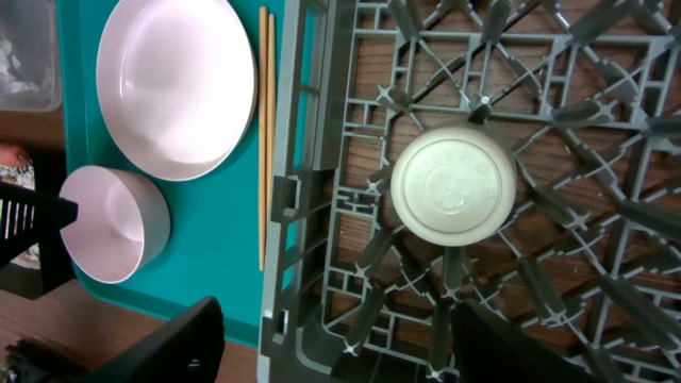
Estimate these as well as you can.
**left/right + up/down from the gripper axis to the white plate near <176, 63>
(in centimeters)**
left: 16.0; up: 4.5

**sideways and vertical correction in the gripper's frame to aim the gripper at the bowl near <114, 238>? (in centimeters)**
left: 25.6; down: 14.1

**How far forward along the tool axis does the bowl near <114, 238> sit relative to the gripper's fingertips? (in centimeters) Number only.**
25.8

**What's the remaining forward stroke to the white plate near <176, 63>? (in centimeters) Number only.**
28.5

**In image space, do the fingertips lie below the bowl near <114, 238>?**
yes

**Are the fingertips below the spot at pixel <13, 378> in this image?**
no

